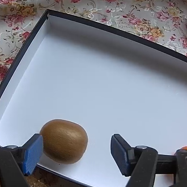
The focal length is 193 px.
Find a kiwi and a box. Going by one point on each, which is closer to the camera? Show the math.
Kiwi: at (64, 141), depth ≈ 20.4 cm
Box: at (128, 90), depth ≈ 26.7 cm
Comparison: 20.4 < 26.7
Closer: kiwi
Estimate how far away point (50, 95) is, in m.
0.27
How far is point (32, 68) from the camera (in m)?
0.28
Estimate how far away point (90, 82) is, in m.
0.27
